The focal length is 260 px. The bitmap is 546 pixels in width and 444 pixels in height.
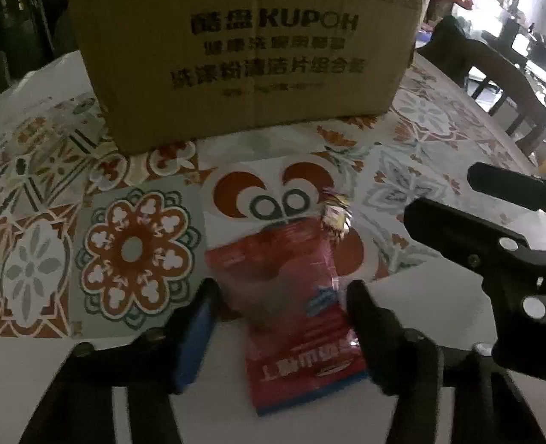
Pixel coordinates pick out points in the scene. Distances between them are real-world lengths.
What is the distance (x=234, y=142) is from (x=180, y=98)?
0.052 meters

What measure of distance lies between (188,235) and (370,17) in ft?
0.578

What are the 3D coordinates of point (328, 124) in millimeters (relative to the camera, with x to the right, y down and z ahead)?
(44, -78, 197)

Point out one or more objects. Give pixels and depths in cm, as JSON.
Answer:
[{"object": "red snack packet", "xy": [286, 282], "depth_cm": 10.7}, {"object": "brown cardboard box", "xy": [243, 51], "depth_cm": 13.0}]

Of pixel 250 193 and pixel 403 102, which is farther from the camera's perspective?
pixel 403 102

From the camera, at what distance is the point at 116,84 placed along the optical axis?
0.392ft

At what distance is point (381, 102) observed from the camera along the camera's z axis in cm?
19.3

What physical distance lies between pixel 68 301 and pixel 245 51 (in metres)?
0.178

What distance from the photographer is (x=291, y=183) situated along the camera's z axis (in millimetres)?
163

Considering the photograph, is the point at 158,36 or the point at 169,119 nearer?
the point at 158,36

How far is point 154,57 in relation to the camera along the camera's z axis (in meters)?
0.115

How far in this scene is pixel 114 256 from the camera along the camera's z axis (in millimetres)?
131

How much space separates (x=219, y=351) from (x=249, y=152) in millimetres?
127

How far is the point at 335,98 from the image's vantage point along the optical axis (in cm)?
18.0

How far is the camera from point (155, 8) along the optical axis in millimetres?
90

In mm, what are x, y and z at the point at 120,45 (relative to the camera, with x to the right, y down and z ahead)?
(-84, -94, 100)

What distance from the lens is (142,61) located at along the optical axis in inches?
4.48

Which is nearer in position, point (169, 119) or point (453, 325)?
point (453, 325)
